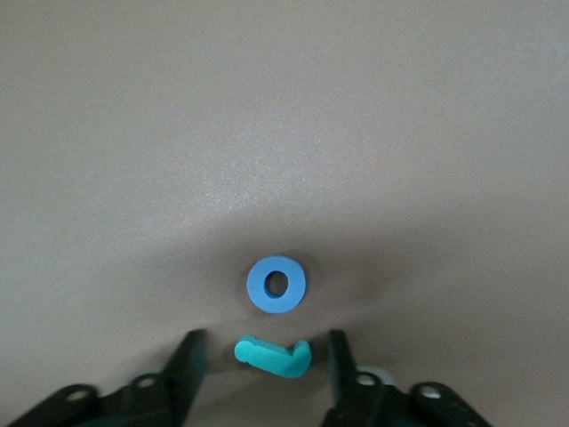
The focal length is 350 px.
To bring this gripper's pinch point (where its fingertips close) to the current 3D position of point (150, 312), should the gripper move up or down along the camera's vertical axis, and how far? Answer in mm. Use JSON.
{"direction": "up", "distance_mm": 19}

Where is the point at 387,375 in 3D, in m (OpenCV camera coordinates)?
(0.045, 0.071, 0.154)

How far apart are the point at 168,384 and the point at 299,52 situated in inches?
5.69

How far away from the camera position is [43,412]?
97 mm

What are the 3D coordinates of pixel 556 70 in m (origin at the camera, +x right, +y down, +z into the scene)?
(0.122, -0.067, 0.155)

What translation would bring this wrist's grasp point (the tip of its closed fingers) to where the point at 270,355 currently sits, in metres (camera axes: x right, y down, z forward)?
(0.003, -0.003, -0.017)

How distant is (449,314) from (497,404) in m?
0.046

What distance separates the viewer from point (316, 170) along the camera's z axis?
0.154m

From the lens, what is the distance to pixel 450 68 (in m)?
0.155

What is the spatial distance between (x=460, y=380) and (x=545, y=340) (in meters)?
0.042

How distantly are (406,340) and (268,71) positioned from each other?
136 millimetres

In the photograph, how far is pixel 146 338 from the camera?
15.4cm

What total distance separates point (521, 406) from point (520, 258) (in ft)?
0.220

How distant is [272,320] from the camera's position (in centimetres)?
15.4

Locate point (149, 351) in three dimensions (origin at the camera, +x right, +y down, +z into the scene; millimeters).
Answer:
(-62, 60, 154)

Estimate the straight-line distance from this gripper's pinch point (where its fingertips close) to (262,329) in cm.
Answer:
1.6

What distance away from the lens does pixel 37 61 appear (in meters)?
0.154

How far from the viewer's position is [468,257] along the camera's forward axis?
0.508 feet

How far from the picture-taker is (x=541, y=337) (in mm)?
155

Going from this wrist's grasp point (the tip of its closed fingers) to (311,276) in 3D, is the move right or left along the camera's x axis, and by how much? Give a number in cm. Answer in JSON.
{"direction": "right", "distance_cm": 2.1}

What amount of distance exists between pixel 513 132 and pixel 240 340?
0.154m

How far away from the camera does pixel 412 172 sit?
0.155m
